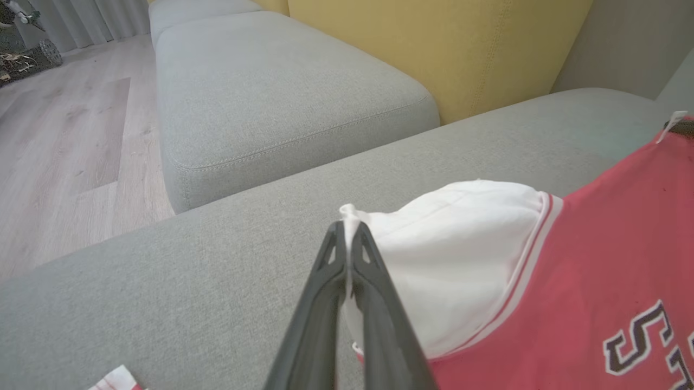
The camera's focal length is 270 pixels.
Checking: how far is the point at <144, 83> from my camera right now?
approximately 156.6 centimetres
Checking: how far is the point at <618, 70> from my camera right now?
approximately 55.4 centimetres
Checking: how far is the backrest at <434, 49> from my camera right now?
approximately 58.1 centimetres
Checking: how far is the point at <403, 176> from my camera right now?
approximately 30.5 centimetres
Checking: how far is the point at <212, 38> from my camera right now?
approximately 79.5 centimetres
